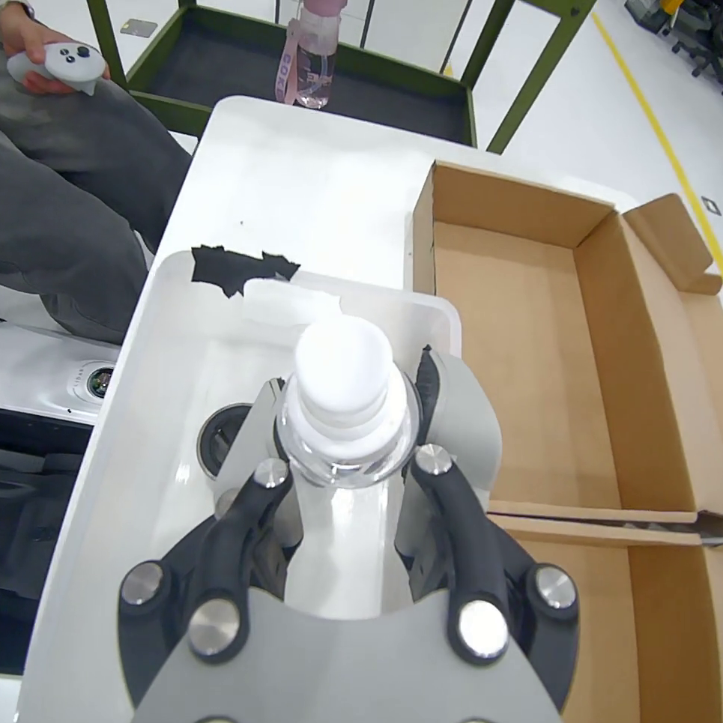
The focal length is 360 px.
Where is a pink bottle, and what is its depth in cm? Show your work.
Position in the image: (308, 54)
Endpoints: (284, 46), (335, 55)
Apparent size = √((335 − 284)² + (55 − 46)²) = 52 px
Physical size ≈ 9.6 cm
Depth = focal length × physical size / apparent size = 360 × 9.6 / 52 = 66.5 cm
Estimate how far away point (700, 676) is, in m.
0.23
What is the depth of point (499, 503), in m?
0.23
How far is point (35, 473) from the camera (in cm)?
54.1
